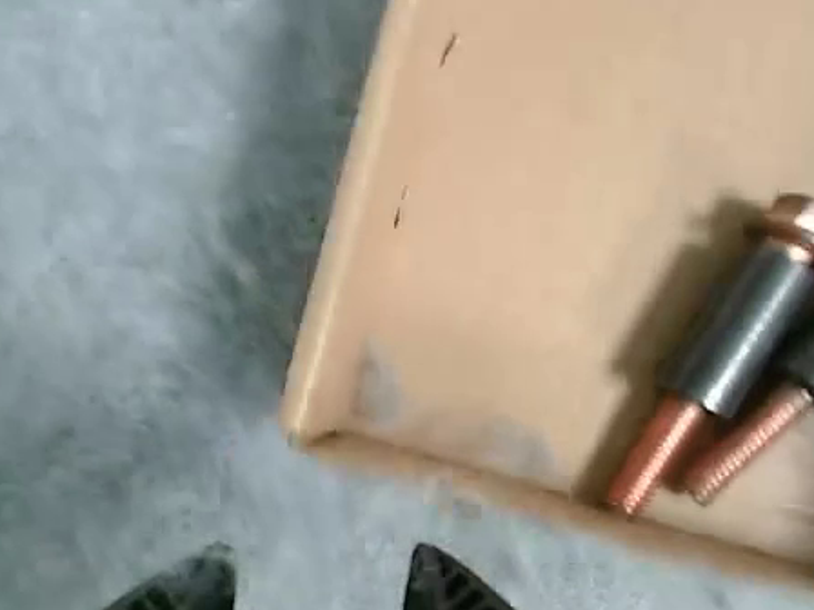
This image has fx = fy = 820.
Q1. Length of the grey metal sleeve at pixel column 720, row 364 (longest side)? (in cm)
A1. 3.5 cm

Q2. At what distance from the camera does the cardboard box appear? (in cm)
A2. 18.6 cm

